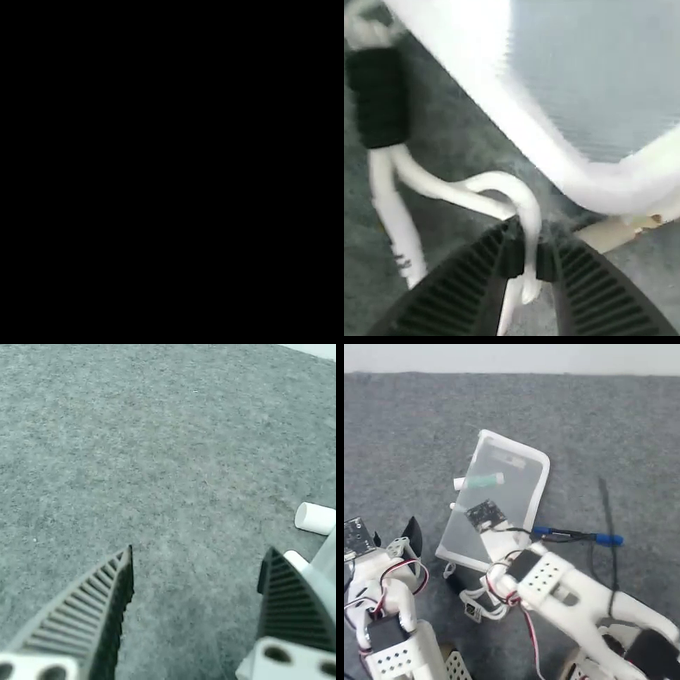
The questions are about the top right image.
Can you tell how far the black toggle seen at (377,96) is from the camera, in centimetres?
Roughly 14.0cm from the viewpoint.
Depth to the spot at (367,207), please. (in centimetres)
The depth is 15.6cm.
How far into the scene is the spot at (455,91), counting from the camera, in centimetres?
I'd say 13.8cm.
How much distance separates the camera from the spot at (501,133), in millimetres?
Its depth is about 138mm.
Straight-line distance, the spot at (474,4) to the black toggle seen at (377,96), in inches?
Roughly 1.8in.
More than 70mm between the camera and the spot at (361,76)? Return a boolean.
True
